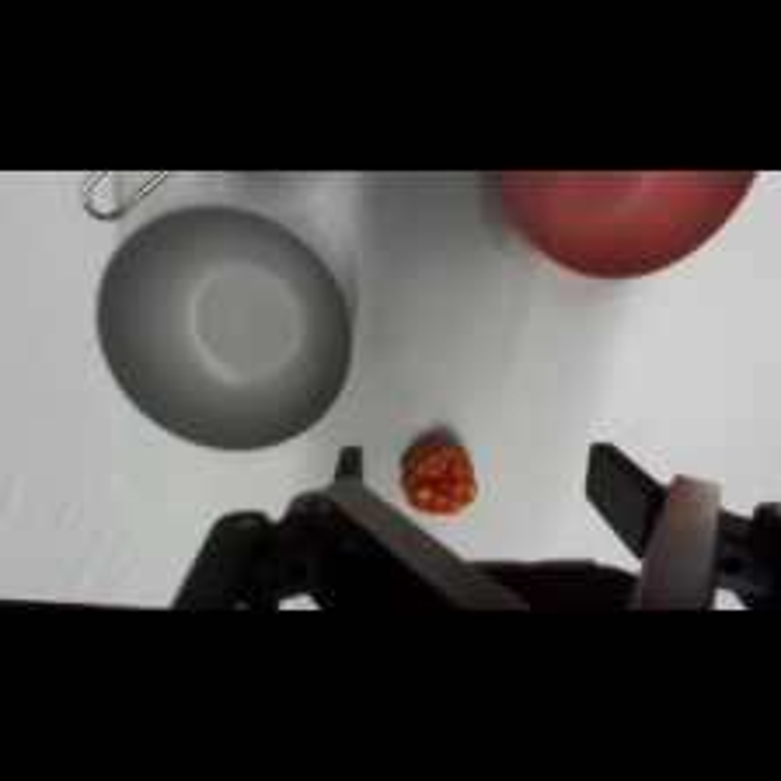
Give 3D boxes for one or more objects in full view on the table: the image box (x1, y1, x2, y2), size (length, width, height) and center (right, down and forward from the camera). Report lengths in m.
- gray bowl: [98, 209, 352, 450], [0.169, 0.168, 0.053], [-0.119, -0.045, 0.329] m

